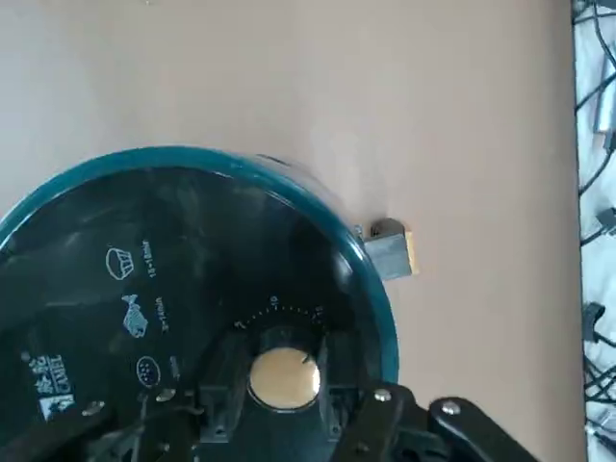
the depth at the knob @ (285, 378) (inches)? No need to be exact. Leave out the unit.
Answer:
6
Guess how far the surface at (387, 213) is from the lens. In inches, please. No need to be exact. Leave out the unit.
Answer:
17
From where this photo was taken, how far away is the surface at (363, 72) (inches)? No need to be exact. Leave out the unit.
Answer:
16
